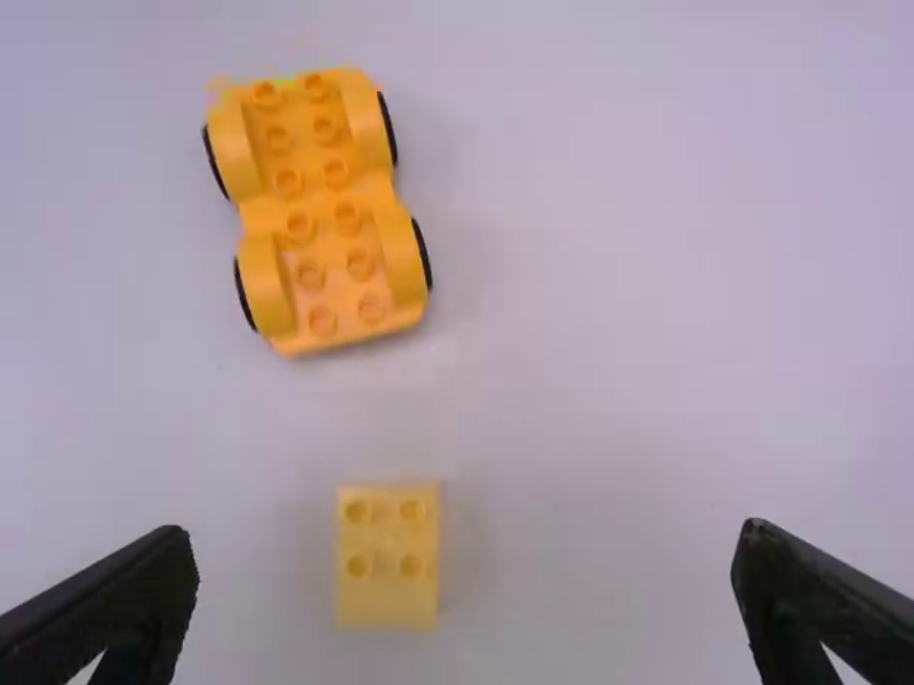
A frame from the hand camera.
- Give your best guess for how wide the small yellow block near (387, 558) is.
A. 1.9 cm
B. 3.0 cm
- B.
